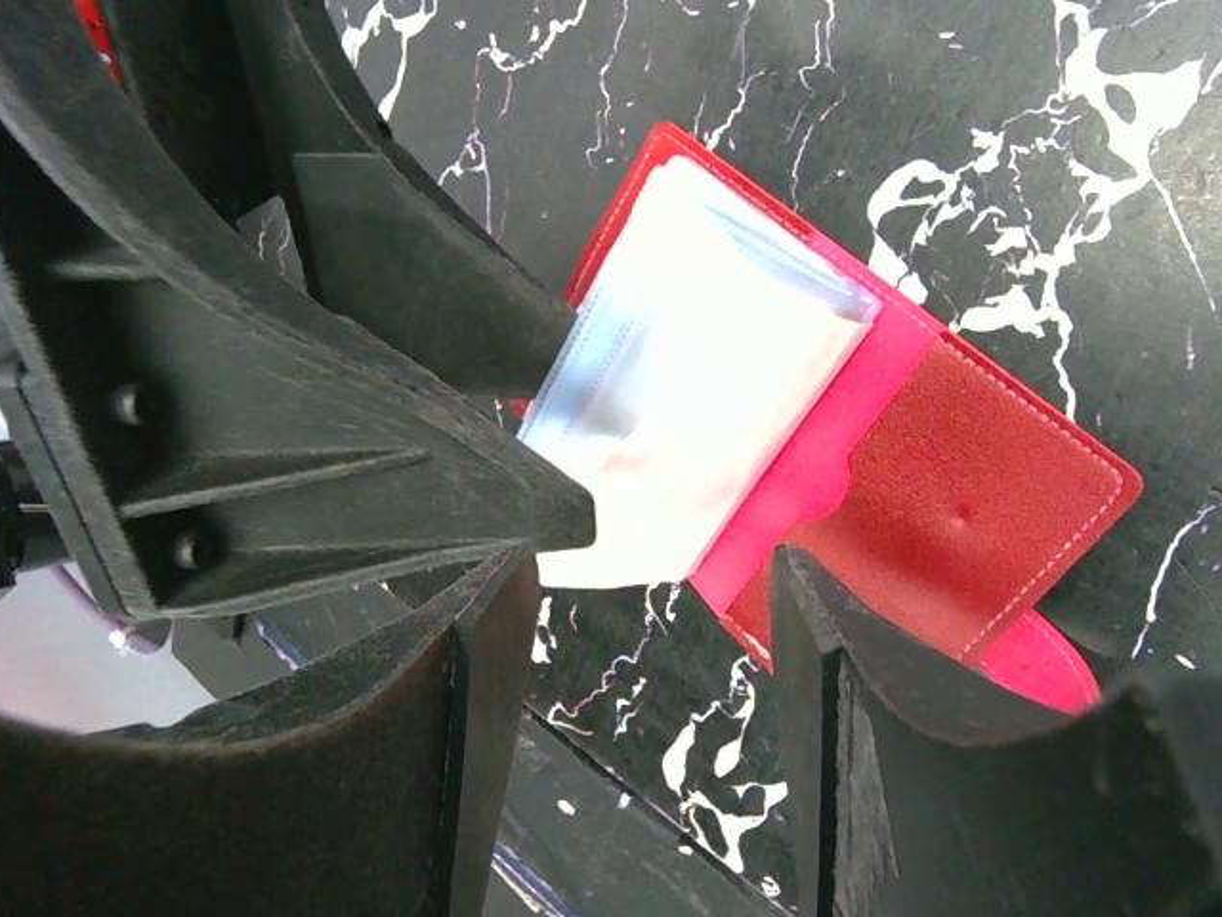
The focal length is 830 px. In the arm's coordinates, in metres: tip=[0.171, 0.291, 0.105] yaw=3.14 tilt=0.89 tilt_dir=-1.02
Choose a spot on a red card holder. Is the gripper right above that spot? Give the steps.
Red card holder: pixel (940, 486)
Going straight down, the gripper lands at: (817, 498)
Gap right in the picture ≈ 0.031 m
Gap up in the picture ≈ 0.006 m
Picture right, in the arm's axes = (cos(yaw), sin(yaw)) = (cos(3.14), sin(3.14)) = (-1.000, 0.002)
Picture up, in the arm's axes = (-sin(yaw), cos(yaw)) = (-0.002, -1.000)
Move = gap right * picture right + gap up * picture up = 0.031 * (-1.000, 0.002) + 0.006 * (-0.002, -1.000) = (-0.031, -0.006) m
Goal = tip + move = (0.171, 0.291) + (-0.031, -0.006) = (0.140, 0.285) m
Length of the move = sqrt((-0.031)^2 + (-0.006)^2) = 0.032 m
Lined up (within 0.02 m)? 0.032 >= 0.02, so no
